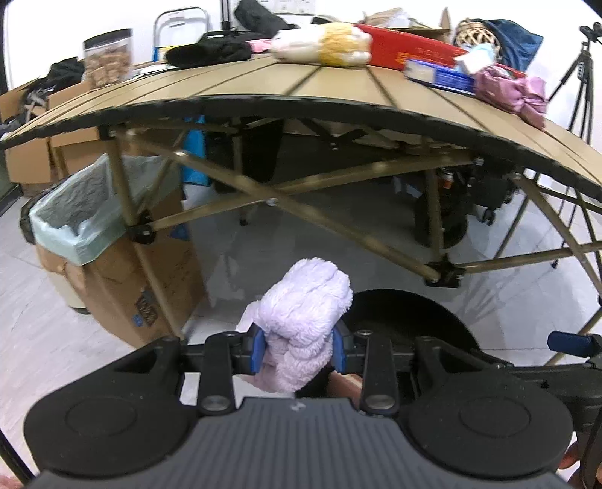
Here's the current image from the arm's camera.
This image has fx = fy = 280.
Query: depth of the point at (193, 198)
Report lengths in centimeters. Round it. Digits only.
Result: 95
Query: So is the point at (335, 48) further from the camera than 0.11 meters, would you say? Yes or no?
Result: Yes
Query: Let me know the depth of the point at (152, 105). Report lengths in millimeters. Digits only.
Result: 140
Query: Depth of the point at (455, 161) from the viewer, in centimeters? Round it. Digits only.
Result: 21
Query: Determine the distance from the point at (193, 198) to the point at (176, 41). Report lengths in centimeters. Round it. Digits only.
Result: 82
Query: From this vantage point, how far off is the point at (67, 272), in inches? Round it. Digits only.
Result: 13
